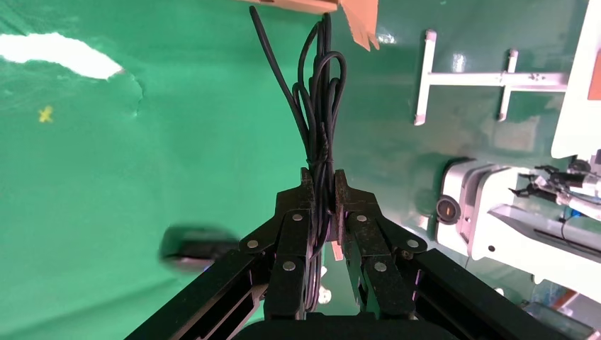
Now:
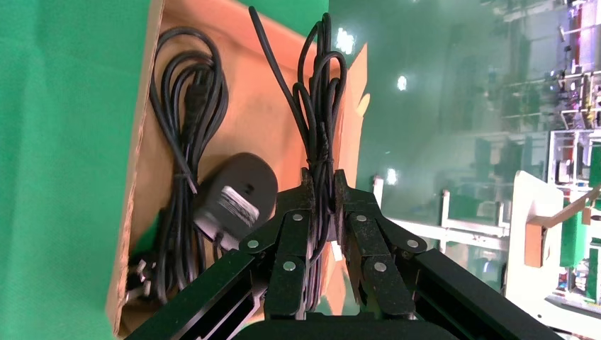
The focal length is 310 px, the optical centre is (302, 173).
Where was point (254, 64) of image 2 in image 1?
out of view
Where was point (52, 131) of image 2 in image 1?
out of view
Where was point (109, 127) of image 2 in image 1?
out of view
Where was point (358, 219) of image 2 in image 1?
on the gripper
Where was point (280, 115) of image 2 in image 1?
out of view
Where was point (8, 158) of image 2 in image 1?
out of view
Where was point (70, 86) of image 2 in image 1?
out of view
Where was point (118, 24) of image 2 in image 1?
out of view
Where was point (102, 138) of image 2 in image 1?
out of view
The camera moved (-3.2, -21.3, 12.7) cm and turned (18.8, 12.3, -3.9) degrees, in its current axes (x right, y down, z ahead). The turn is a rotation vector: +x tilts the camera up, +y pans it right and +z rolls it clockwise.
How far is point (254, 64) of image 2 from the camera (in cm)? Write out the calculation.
In image 1: out of view, so can't triangulate
Depth by eye ≈ 32.3 cm
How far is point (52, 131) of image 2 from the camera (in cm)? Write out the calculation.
In image 1: out of view, so can't triangulate
Depth by eye ≈ 21.0 cm
